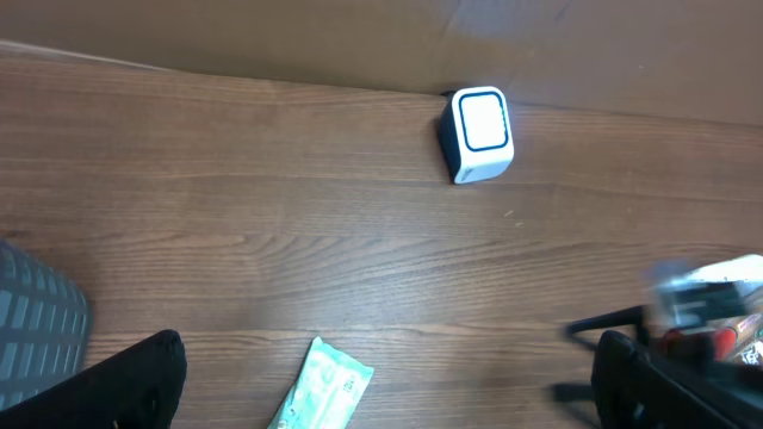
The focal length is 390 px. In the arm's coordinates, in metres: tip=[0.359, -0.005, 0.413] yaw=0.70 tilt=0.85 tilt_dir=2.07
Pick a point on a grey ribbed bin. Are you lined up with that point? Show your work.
Grey ribbed bin: at (45, 322)
Going straight down, the gripper lands at: (308, 362)
Gap right in the image: about -0.239 m
Gap up in the image: about 0.030 m
Image right, in the arm's axes = (cos(yaw), sin(yaw)) = (cos(0.70), sin(0.70)) = (0.765, 0.644)
Image up, in the arm's axes = (-sin(yaw), cos(yaw)) = (-0.644, 0.765)
Move = gap right * image right + gap up * image up = -0.239 * (0.765, 0.644) + 0.030 * (-0.644, 0.765) = (-0.202, -0.131) m
New position = tip + move = (0.359, -0.005) + (-0.202, -0.131) = (0.157, -0.136) m
Distance to move = sqrt((-0.202)^2 + (-0.131)^2) = 0.241 m
Lined up (within 0.02 m)? 0.241 >= 0.02, so no
